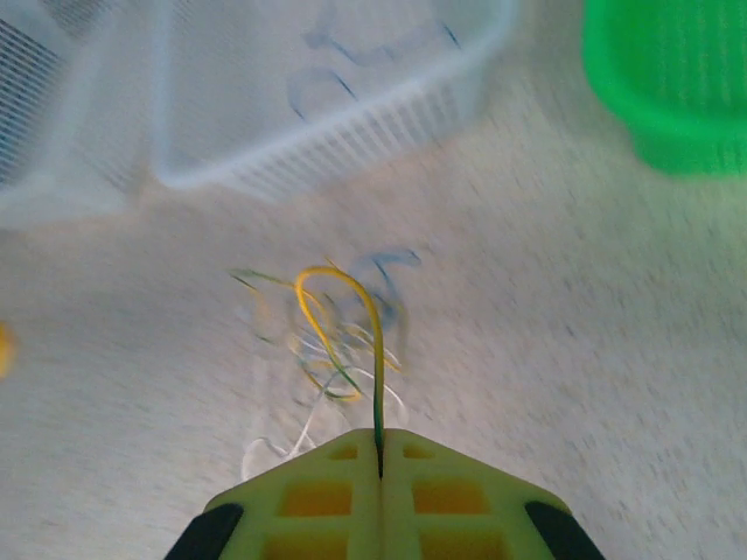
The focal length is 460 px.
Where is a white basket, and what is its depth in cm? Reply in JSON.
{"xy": [284, 96], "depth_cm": 44.4}
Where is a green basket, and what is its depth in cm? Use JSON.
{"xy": [665, 61], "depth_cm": 31.4}
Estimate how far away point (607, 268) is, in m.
0.288
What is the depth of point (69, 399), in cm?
41.9
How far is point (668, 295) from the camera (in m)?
0.271
